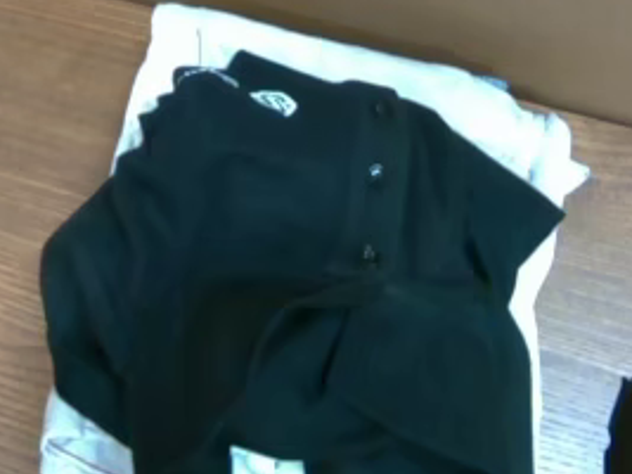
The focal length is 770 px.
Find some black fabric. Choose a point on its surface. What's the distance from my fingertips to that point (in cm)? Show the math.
Where the fingertips would meet: at (240, 402), depth ≈ 9.5 cm
Black fabric: at (280, 268), depth ≈ 34.6 cm
Forward = object depth − fingertip depth = 34.6 − 9.5 = 25.1 cm
Right of the fingertips ≈ 1.5 cm
Down from the fingertips ≈ 2.9 cm
Distance = √(forward² + right² + down²) = √(25.1² + 1.5² + 2.9²) = 25.3 cm
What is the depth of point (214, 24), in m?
0.489
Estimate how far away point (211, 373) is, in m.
0.323
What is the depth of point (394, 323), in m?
0.349
